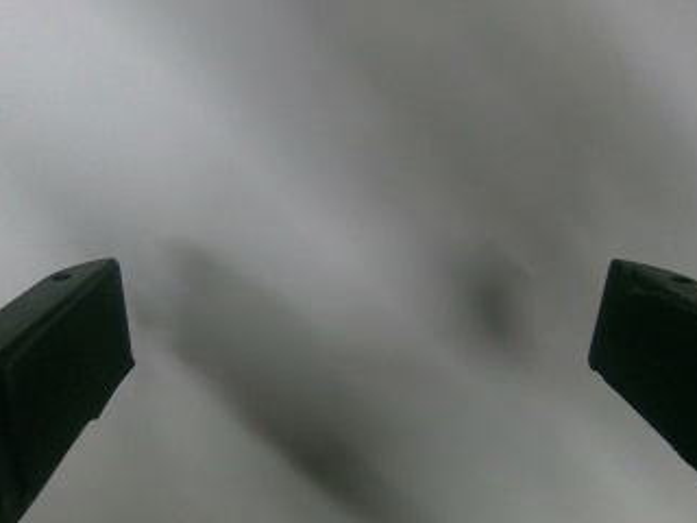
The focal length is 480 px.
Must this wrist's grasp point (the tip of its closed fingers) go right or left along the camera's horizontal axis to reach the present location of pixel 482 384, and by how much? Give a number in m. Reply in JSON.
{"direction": "right", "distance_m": 0.032}

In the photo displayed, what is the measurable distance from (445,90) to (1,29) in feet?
0.307

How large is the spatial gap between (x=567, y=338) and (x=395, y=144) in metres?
0.065

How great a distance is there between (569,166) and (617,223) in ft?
0.062

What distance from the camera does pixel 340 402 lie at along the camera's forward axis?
0.117 meters

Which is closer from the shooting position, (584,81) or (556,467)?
(584,81)

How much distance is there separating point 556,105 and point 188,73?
81mm

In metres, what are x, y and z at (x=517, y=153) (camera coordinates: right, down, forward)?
(0.038, -0.025, 0.110)

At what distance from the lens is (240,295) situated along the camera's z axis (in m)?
0.108

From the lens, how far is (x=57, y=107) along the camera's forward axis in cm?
9.6

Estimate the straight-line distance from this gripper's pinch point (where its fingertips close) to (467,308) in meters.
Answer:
0.027

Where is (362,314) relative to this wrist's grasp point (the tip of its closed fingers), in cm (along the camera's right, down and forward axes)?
(0.1, 0.6, 0.0)

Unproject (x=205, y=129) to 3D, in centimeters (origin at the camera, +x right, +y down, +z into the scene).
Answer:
(-3.1, -2.8, 10.0)

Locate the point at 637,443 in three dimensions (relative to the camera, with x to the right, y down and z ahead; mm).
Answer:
(76, 48, 130)

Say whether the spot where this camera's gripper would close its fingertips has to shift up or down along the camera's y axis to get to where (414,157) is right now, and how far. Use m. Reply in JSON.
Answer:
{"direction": "up", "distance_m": 0.030}

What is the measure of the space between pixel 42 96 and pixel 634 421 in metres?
0.162

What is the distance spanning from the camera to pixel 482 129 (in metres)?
0.108

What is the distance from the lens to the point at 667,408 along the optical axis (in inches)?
3.07

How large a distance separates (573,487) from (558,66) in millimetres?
107

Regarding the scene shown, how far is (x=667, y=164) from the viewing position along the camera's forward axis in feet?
0.376

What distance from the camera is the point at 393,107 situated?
0.105 m

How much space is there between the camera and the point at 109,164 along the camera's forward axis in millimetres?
99

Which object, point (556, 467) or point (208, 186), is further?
point (556, 467)

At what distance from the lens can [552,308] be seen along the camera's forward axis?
0.119m

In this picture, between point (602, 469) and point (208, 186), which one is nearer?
point (208, 186)
